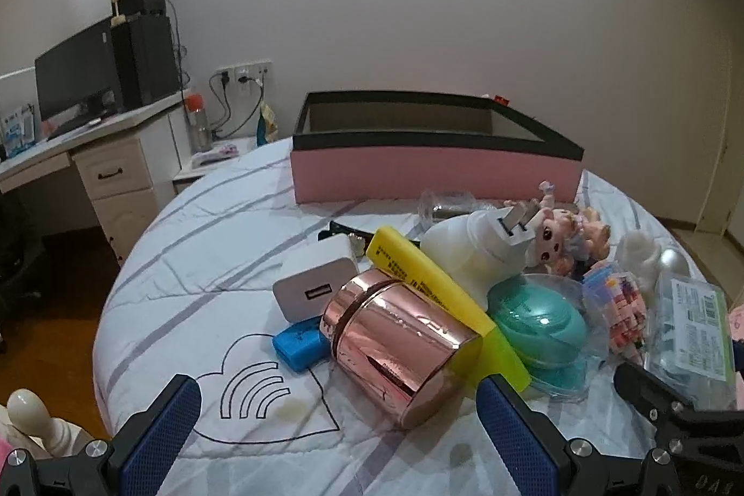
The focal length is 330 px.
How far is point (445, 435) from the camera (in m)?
0.116
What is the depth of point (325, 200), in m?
0.272
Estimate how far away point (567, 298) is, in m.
0.137
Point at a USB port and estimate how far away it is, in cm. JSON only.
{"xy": [314, 291], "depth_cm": 15.2}
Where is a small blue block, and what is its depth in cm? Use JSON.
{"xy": [297, 345], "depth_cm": 14.4}
